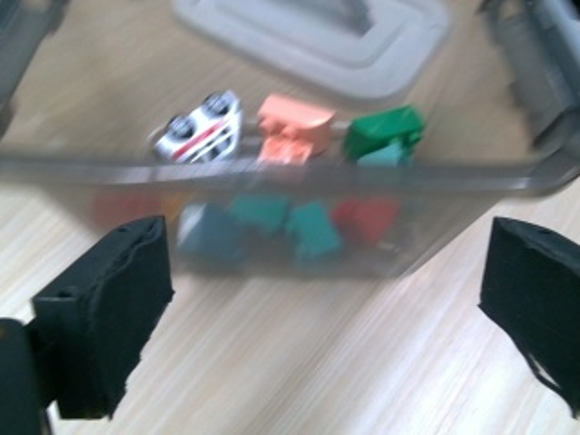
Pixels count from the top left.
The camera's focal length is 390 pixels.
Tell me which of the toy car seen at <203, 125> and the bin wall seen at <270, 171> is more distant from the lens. The toy car.
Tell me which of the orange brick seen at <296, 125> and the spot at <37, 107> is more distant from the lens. The orange brick seen at <296, 125>.
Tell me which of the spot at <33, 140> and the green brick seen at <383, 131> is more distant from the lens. The green brick seen at <383, 131>.
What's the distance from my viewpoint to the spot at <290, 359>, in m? Approximately 0.221 meters.
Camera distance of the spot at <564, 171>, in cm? The camera is 13.2 centimeters from the spot at <564, 171>.
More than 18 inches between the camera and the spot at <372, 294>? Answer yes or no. No.
